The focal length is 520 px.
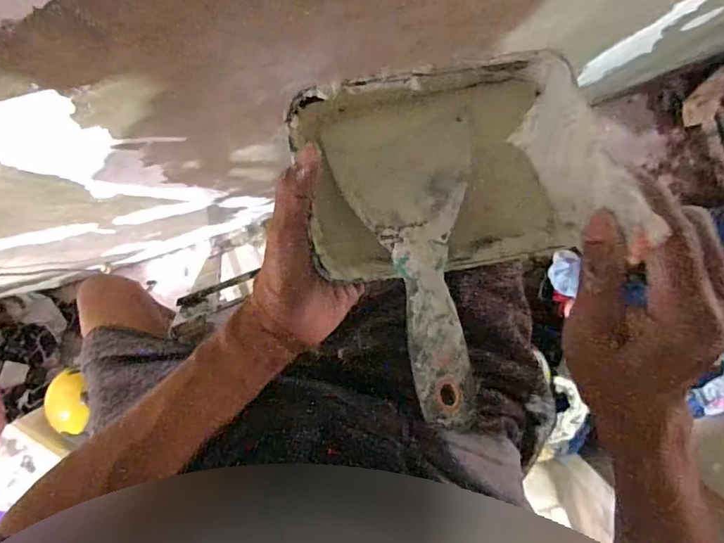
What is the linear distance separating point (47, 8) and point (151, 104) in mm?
237

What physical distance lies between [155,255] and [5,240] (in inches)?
44.27

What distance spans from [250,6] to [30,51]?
0.17 m

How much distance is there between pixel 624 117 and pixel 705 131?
424mm

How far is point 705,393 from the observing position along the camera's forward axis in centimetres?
160.3

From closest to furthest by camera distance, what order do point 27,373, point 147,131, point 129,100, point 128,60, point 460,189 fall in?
point 460,189, point 128,60, point 129,100, point 147,131, point 27,373

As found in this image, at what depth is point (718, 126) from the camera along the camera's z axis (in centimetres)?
216.2

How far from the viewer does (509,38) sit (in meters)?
0.77

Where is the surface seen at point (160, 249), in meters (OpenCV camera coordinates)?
(-0.887, -0.097, 2.220)

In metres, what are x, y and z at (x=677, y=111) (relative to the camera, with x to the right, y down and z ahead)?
(1.224, -0.623, 2.093)

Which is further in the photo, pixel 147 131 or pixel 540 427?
pixel 147 131

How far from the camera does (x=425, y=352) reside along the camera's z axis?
0.28m

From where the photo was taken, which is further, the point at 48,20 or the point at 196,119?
the point at 196,119

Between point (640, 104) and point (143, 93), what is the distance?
6.504 feet

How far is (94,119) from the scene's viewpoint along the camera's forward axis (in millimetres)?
544

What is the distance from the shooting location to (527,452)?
46.4 cm

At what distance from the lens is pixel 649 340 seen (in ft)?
0.78

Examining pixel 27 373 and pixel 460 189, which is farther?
pixel 27 373

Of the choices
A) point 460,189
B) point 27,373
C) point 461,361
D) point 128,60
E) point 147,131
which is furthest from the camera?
point 27,373

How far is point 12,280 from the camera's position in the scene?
1.80m

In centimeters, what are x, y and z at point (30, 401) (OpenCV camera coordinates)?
(-134.7, 53.1, 202.5)

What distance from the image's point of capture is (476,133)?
13.38 inches

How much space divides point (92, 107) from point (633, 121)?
6.732ft
